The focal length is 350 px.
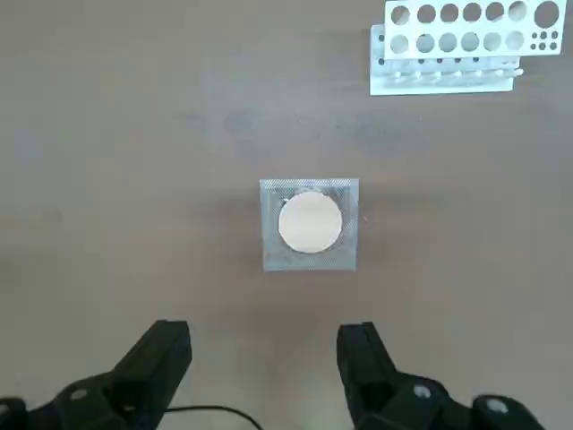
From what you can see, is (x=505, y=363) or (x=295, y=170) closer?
(x=295, y=170)

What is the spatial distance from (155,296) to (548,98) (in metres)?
0.729

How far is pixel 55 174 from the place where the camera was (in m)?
0.574

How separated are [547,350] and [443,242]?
11.65 inches

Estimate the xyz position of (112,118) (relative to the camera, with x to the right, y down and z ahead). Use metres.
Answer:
(-0.285, -0.161, 0.554)

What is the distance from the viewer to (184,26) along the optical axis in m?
0.523

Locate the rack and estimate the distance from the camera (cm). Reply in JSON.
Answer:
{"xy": [448, 76], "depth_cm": 50.8}

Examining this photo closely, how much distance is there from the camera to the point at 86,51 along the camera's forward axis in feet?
1.748

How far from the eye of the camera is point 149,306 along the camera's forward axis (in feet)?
2.049

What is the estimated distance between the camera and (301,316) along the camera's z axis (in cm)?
62.5

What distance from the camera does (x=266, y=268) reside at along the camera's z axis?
18.47 inches

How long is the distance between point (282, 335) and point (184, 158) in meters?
0.357

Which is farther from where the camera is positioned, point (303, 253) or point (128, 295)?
point (128, 295)

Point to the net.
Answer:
(275, 255)

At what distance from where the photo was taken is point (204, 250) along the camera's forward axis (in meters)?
0.600

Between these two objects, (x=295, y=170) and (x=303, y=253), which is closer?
(x=303, y=253)

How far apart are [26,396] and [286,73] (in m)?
0.771

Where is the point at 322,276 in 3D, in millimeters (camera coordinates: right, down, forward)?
(59, 101, 608)

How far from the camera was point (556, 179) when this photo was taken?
22.27 inches
